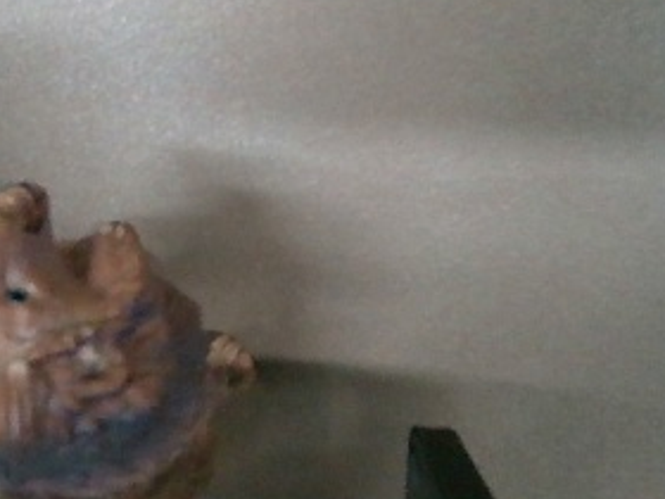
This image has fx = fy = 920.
Operator: How far is the spot at (274, 217) from where the picture was taken?
Robot: approximately 17.2cm
Operator: How far is the orange-brown lion statue at (74, 419) from where the picture was taken?
Robot: approximately 10.6cm
Operator: How far is the spot at (478, 485) from where the picture was taken?
Robot: approximately 13.9cm
Operator: How far is the spot at (473, 112) from where the picture was taken?
Robot: approximately 16.5cm
